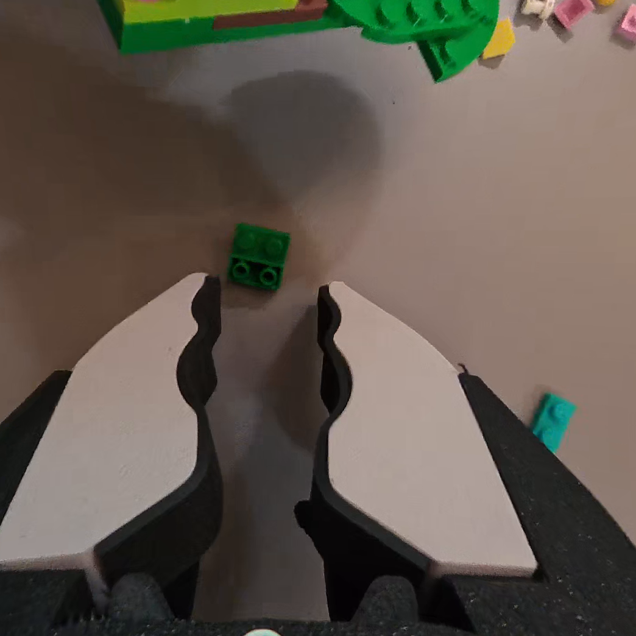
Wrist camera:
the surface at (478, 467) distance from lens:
7.8 centimeters
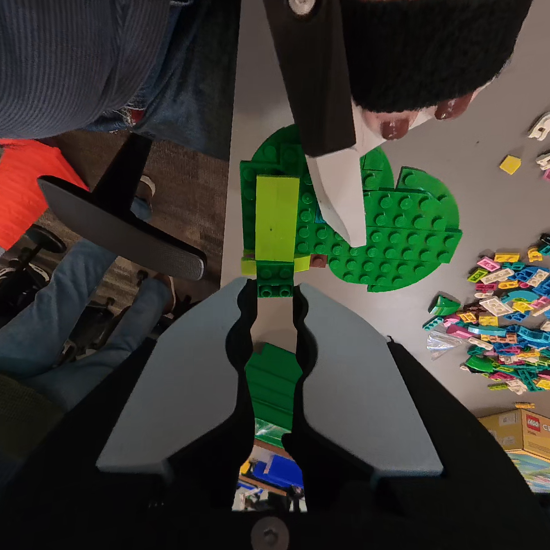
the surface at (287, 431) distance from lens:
49.5 centimeters
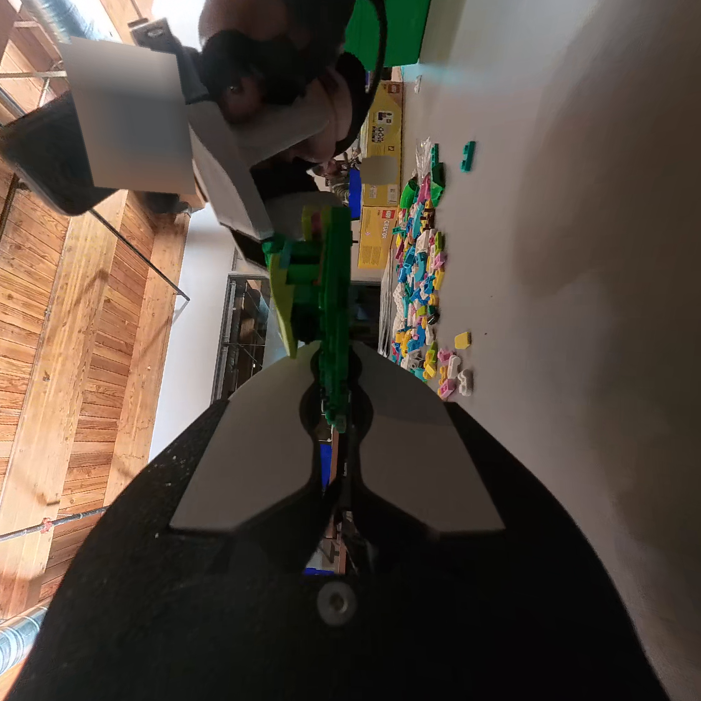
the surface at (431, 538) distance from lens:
6.1 centimeters
